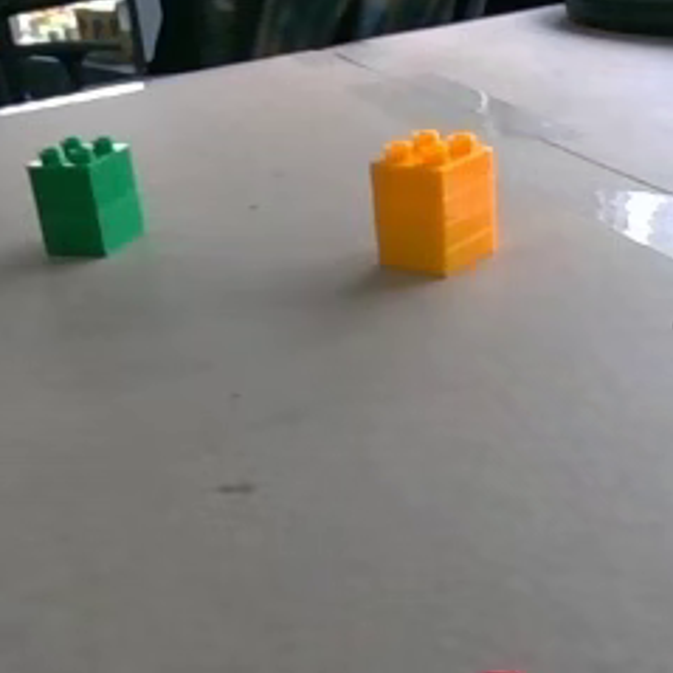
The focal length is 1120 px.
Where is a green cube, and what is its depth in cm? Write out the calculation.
Location: (85, 195)
Edges: (75, 138), (97, 254)
Apparent size = √((97 - 75)² + (254 - 138)²) = 118 px
True size ≈ 4.4 cm
Depth = focal length × true size / apparent size = 1120 × 4.4 / 118 = 41.8 cm
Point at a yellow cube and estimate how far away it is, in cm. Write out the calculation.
Location: (432, 181)
Edges: (433, 130), (433, 274)
Apparent size = 274 - 130 = 144 px
True size ≈ 4.7 cm
Depth = focal length × true size / apparent size = 1120 × 4.7 / 144 = 36.6 cm
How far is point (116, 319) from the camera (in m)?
0.378
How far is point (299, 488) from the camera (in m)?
0.266
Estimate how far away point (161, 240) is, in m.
0.448
